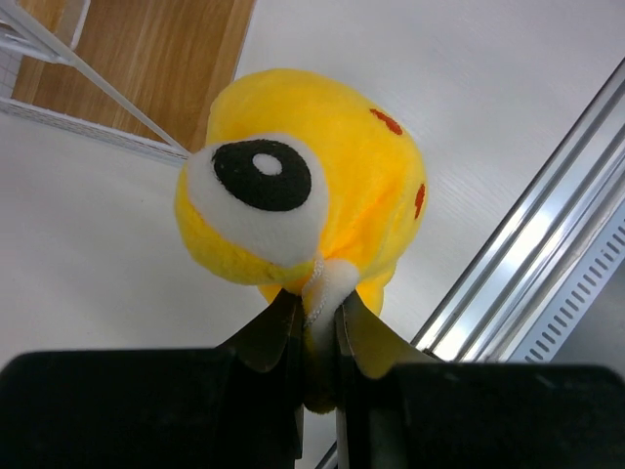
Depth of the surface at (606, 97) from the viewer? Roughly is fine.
41 centimetres
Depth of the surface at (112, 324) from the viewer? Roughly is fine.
37 centimetres
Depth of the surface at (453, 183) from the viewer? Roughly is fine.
40 centimetres
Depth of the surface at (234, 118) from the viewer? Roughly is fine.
12 centimetres
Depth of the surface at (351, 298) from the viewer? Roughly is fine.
11 centimetres
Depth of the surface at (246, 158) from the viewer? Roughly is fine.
9 centimetres
